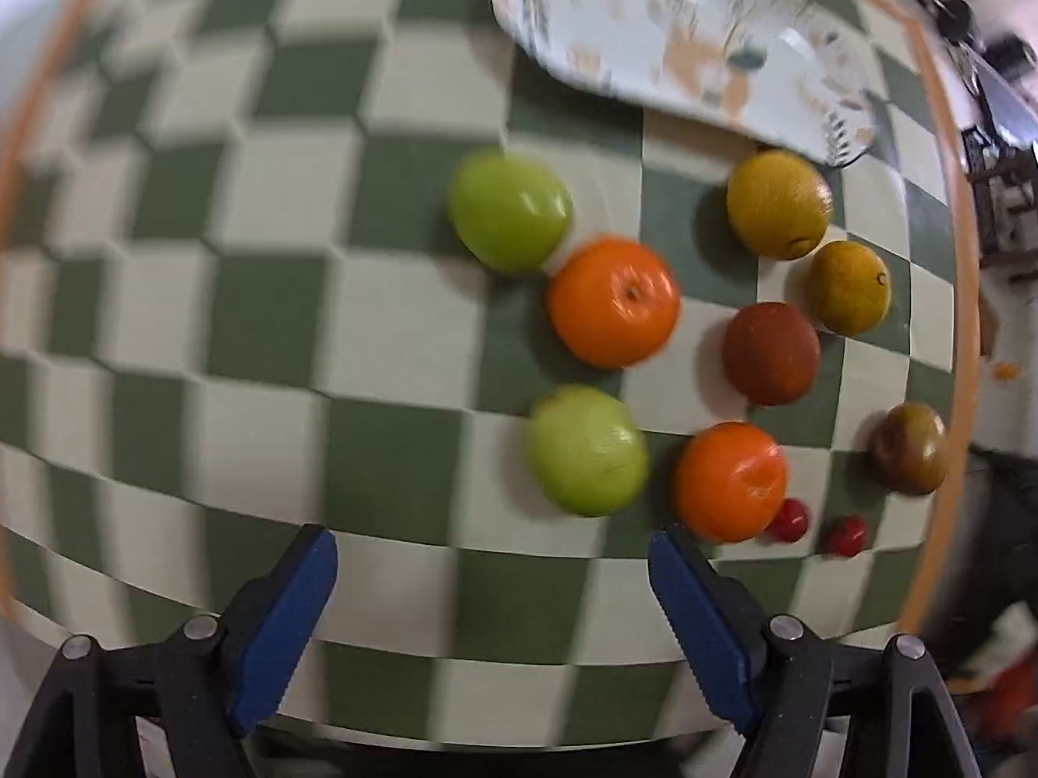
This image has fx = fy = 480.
Question: Suppose the green fruit at column 588, row 452 stays put and the brownish fruit at column 770, row 350 gets nudged toward it. Seen from the camera, does the brownish fruit at column 770, row 350 slide right or left?
Answer: left

Question: If I want to set a napkin beside the orange at column 614, row 300 on the side away from the brownish fruit at column 770, row 350, which side of the orange at column 614, row 300 is that in the image, left or right?
Answer: left

